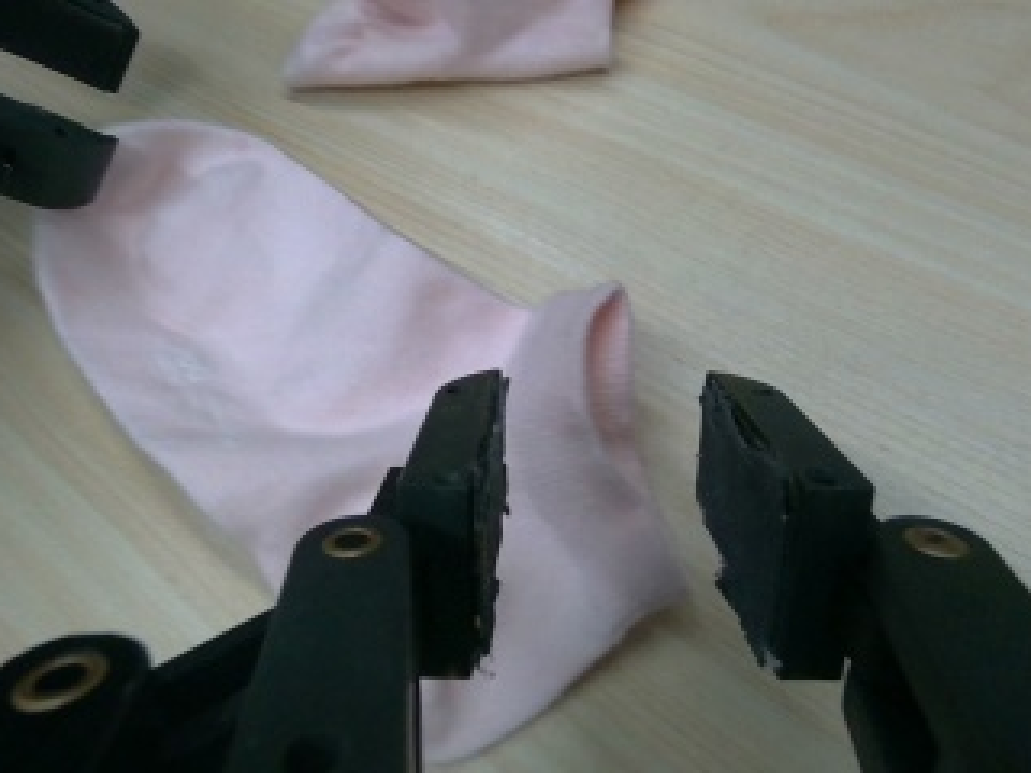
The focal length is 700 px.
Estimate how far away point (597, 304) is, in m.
0.149
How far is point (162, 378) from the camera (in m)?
0.174
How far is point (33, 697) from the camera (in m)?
0.053
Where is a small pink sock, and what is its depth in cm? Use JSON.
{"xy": [375, 40], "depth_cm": 19.0}
